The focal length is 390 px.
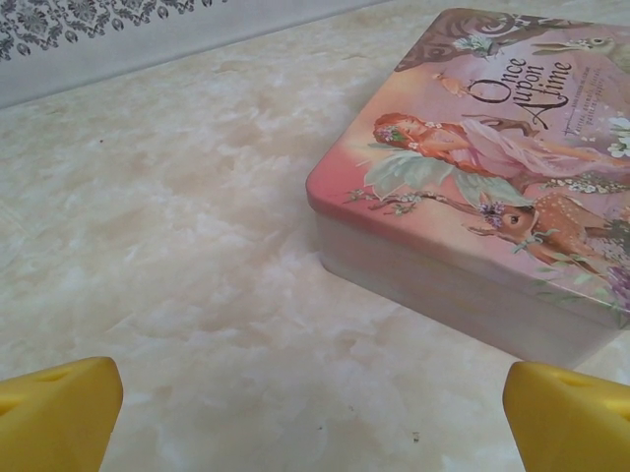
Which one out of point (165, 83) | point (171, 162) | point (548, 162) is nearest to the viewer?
point (548, 162)

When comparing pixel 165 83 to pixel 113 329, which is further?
pixel 165 83

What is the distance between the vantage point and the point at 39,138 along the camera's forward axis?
1.442 ft

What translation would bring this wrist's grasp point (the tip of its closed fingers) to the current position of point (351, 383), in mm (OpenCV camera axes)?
(26, 54, 143)

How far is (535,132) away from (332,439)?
8.52 inches

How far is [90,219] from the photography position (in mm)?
349

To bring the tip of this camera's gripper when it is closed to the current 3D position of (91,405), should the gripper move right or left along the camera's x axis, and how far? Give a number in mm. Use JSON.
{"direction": "left", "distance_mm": 48}

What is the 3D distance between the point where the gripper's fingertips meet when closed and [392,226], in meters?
0.123

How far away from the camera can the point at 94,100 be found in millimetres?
472

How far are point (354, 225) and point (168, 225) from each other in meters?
0.186

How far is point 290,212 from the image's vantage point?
325 millimetres

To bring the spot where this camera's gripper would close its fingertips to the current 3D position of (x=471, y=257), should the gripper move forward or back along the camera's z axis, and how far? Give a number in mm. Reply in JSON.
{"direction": "forward", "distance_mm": 93}

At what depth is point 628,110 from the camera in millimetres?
231

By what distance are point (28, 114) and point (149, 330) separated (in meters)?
0.376

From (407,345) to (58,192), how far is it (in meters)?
0.354

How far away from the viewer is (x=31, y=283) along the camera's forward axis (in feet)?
1.028

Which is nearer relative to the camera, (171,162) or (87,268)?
(87,268)

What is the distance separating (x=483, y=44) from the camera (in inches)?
11.43

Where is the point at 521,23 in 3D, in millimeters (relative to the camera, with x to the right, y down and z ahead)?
(167, -170, 301)

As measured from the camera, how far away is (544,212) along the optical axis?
0.634 feet

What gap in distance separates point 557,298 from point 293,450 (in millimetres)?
160

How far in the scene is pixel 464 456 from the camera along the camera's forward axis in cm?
20.7

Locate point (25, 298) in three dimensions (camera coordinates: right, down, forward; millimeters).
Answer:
(-226, 47, 305)

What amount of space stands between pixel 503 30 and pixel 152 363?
0.358 metres

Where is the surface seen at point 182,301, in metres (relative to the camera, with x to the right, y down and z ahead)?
(-0.093, 0.046, 0.286)

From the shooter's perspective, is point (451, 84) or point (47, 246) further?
point (47, 246)

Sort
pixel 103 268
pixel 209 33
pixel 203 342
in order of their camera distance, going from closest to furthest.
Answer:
pixel 203 342 → pixel 103 268 → pixel 209 33
